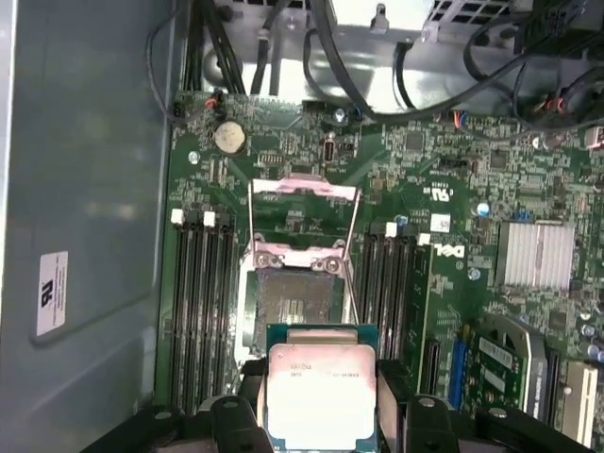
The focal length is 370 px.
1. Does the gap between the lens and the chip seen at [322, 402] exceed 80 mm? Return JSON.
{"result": true}
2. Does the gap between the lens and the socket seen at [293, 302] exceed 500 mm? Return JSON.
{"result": false}
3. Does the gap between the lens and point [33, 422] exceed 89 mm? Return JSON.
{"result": true}
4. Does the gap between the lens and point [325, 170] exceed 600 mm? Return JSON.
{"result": false}
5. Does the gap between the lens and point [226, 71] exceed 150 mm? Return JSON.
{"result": true}
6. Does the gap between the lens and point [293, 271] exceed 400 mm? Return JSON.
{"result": false}
